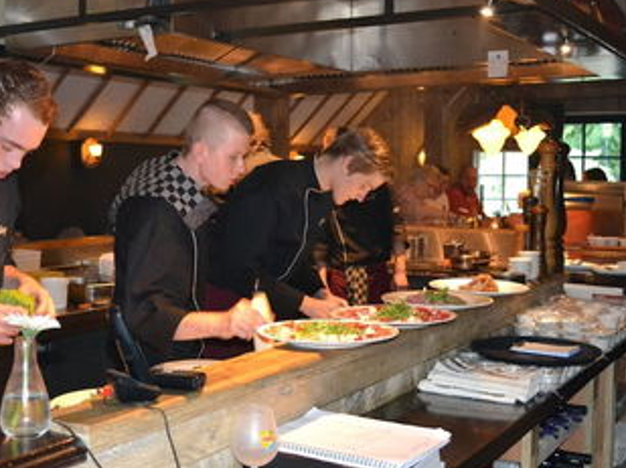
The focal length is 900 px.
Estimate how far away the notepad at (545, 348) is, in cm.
329.1
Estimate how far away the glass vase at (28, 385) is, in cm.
167.2
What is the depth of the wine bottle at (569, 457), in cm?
330.3
